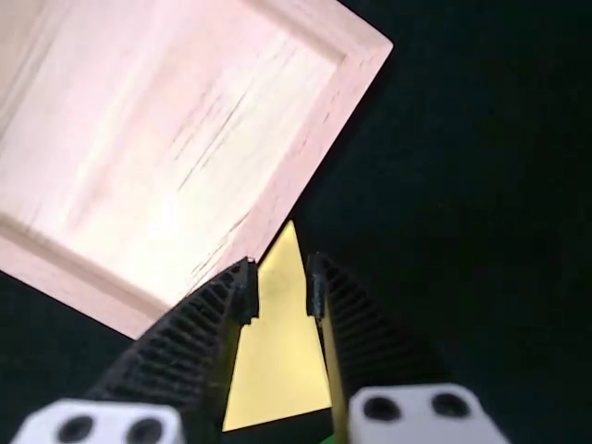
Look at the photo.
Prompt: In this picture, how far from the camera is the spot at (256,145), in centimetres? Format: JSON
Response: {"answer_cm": 13.7}

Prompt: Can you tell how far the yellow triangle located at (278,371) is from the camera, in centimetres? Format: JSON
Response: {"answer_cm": 15.6}

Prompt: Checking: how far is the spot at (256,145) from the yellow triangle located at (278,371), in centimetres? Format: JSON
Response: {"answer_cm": 8.3}

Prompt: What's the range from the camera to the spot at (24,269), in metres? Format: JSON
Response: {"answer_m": 0.141}

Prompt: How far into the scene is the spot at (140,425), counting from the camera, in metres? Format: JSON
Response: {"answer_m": 0.073}

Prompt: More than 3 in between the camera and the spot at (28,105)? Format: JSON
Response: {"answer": true}

